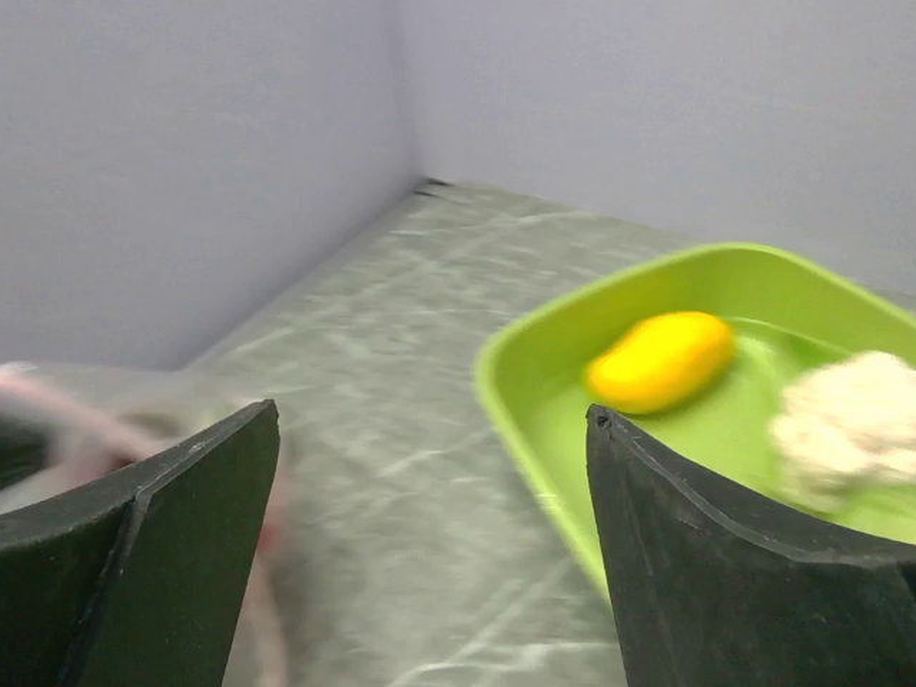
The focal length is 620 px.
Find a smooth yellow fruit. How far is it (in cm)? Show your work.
Pixel: (670, 357)
Edge pixels: (637, 325), (686, 398)
Apparent size = √((686 − 637)² + (398 − 325)²) = 88 px
Actual size ≈ 6.5 cm
Distance = focal length × actual size / apparent size = 620 × 6.5 / 88 = 45.8 cm
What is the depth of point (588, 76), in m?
0.61
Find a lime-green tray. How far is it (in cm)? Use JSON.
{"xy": [805, 318], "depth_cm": 46.9}
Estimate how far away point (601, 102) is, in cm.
61.9
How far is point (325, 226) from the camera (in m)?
0.74
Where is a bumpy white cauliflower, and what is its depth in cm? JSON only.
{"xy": [880, 422], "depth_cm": 35.1}
